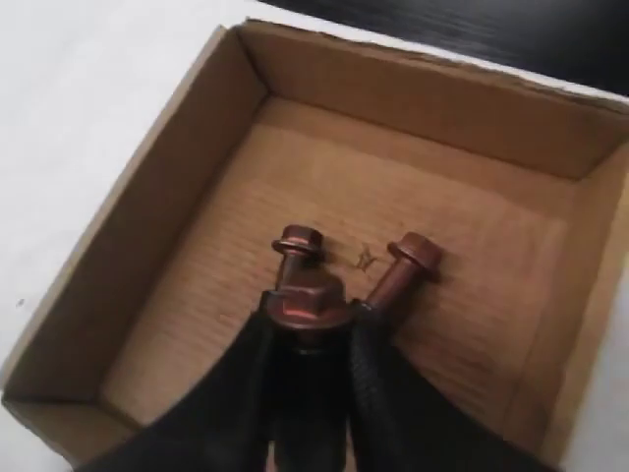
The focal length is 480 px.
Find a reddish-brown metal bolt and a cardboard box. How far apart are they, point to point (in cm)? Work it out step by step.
Reddish-brown metal bolt: at (416, 253), depth ≈ 16.8 cm
Cardboard box: at (366, 143), depth ≈ 20.7 cm
Gap across the image ≈ 4.6 cm
Depth gap = 20.7 - 16.8 = 3.9 cm
Total distance = √(gap across the image² + depth gap²) = √(4.6² + 3.9²) = 6.0 cm
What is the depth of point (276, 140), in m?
0.218
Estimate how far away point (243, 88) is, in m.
0.210
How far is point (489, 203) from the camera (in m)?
0.185
